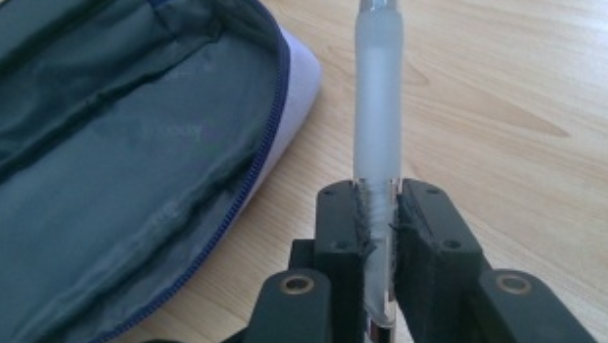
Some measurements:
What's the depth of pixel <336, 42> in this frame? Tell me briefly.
Estimated at 9.7 inches.
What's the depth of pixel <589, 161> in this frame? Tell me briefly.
Estimated at 7.2 inches.
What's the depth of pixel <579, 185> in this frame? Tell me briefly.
Estimated at 7.0 inches.
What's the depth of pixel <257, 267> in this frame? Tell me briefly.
Estimated at 7.2 inches.
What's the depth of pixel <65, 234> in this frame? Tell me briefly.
Estimated at 7.8 inches.
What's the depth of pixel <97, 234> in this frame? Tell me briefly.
Estimated at 7.7 inches.
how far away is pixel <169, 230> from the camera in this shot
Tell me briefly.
Pixel <169, 230> sits about 7.3 inches away.
